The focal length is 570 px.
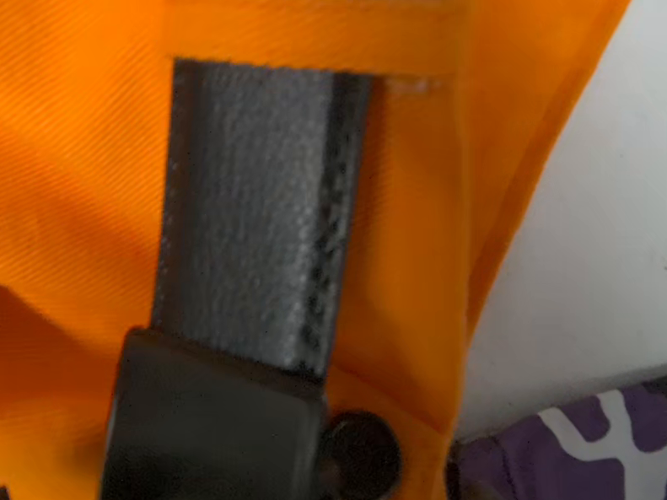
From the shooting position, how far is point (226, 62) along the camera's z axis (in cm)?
7.9

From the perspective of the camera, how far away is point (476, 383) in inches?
9.59

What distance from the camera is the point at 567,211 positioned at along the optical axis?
261 mm

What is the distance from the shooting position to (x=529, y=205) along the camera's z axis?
0.833 ft

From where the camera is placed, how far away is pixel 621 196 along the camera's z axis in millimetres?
271

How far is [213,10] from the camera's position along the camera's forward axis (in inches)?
3.03

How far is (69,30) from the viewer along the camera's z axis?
0.084 meters
